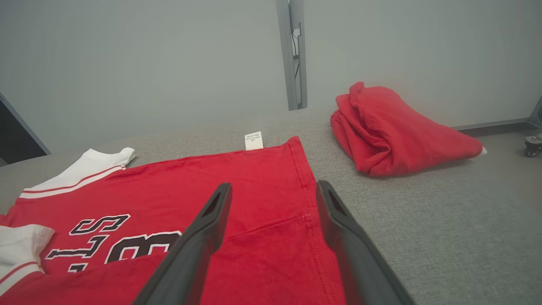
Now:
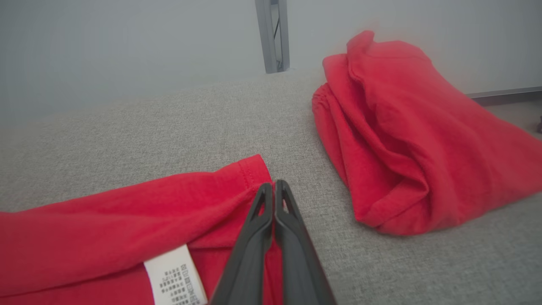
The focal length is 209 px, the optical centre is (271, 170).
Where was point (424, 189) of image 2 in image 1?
[388, 149]
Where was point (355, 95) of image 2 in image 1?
[354, 113]
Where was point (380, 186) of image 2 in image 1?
[369, 154]
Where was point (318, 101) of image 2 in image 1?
[334, 119]
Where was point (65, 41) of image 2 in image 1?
[145, 87]
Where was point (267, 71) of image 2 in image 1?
[290, 109]
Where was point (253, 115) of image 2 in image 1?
[293, 130]
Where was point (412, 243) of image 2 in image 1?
[388, 181]
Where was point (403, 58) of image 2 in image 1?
[381, 95]
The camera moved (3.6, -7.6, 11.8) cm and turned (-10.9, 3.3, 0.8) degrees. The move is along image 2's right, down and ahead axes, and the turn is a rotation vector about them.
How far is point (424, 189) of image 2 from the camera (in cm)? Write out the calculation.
Match in image 1: (388, 149)
Lens distortion: small
Without the rotation = (388, 149) rotated by (10.9, -3.3, -0.8) degrees = (376, 107)
Parallax in y = 107 − 189 = -82 px
Pixels from centre = 107 − 170 = -63 px
Depth = (focal length × move down − pixels from centre × move ahead) / parallax = (209 × (-7.6) − (-63) × 11.8) / (-82) = (-1588.4 − (-743.4)) / (-82) = -845 / (-82) = 10.3 cm
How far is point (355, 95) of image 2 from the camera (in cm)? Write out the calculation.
Match in image 1: (354, 113)
Lens distortion: small
Without the rotation = (354, 113) rotated by (10.9, -3.3, -0.8) degrees = (345, 68)
Parallax in y = 68 − 95 = -27 px
Pixels from centre = 68 − 170 = -102 px
Depth = (focal length × move down − pixels from centre × move ahead) / parallax = (209 × (-7.6) − (-102) × 11.8) / (-27) = (-1588.4 − (-1203.6)) / (-27) = -384.8 / (-27) = 14.3 cm
